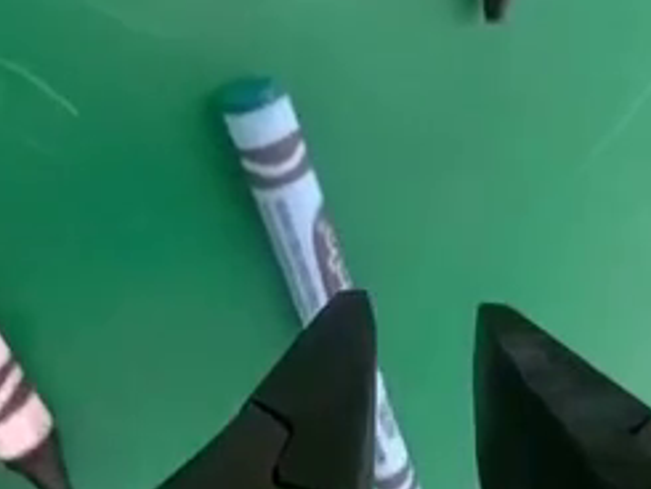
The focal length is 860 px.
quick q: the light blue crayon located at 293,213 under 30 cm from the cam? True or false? true
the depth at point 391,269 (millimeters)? 139 mm
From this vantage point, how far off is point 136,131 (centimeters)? 11.5 cm
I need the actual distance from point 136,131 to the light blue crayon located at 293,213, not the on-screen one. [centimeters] 2.5 cm
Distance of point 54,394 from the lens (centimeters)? 11.8 cm
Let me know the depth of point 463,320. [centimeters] 14.8 cm
